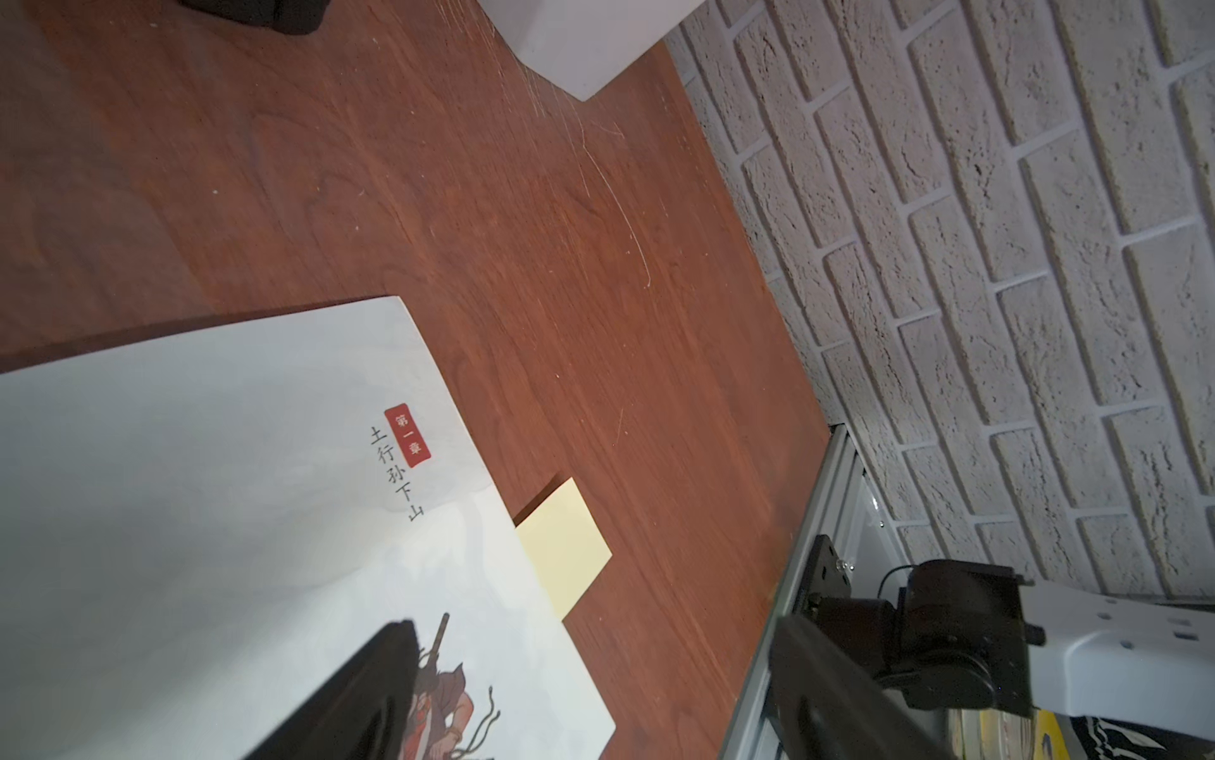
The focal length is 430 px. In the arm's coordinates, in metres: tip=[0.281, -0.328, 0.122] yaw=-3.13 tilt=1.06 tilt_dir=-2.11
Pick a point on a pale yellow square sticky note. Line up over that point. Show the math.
Pale yellow square sticky note: at (567, 550)
Spot straight below the gripper: (413, 597)
Error right in the picture ≈ 0.078 m
Error up in the picture ≈ 0.018 m
Picture right, in the arm's axes = (cos(yaw), sin(yaw)) = (cos(-3.13), sin(-3.13)) = (-1.000, -0.012)
Picture up, in the arm's axes = (-sin(yaw), cos(yaw)) = (0.012, -1.000)
Move = error right · picture right + error up · picture up = 0.078 · (-1.000, -0.012) + 0.018 · (0.012, -1.000) = (-0.078, -0.019) m
New position = tip + move = (0.281, -0.328) + (-0.078, -0.019) = (0.203, -0.347) m
Length of the move = √((-0.078)² + (-0.019)²) = 0.080 m
Lined up before moving (within 0.02 m)? 0.080 ≥ 0.02, so no
